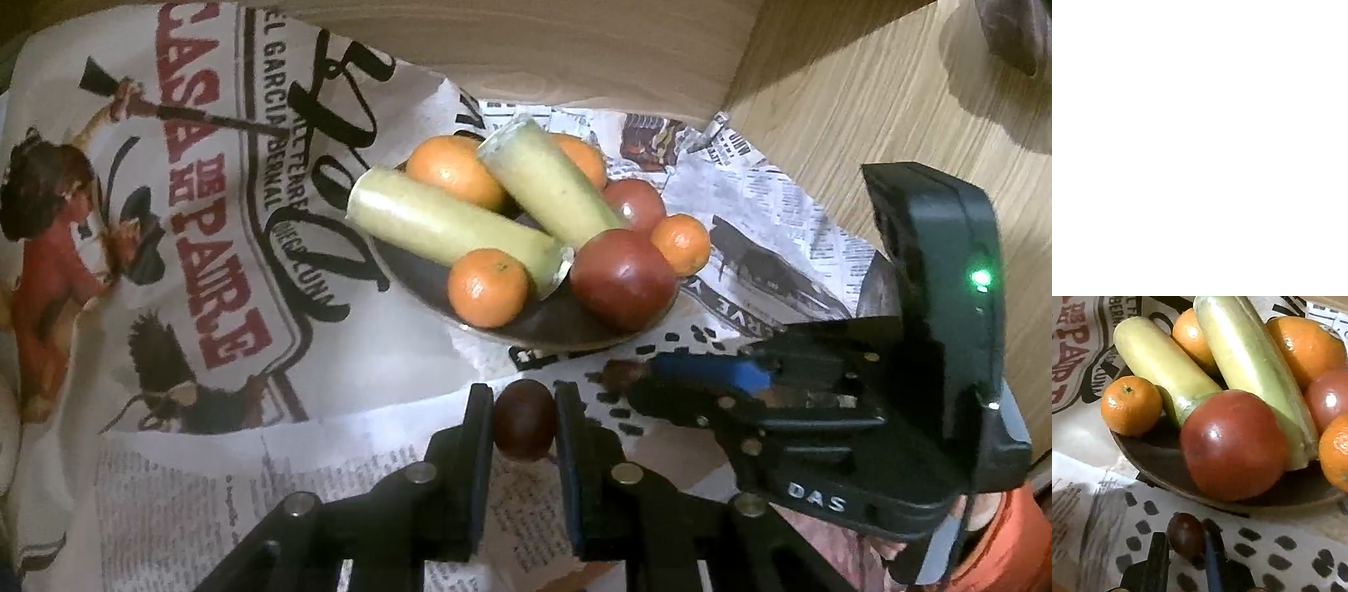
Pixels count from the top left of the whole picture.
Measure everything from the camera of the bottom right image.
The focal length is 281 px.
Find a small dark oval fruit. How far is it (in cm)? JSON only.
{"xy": [1185, 539], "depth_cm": 12.4}
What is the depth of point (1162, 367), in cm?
16.3
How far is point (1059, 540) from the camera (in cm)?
14.2
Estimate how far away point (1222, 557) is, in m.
0.100
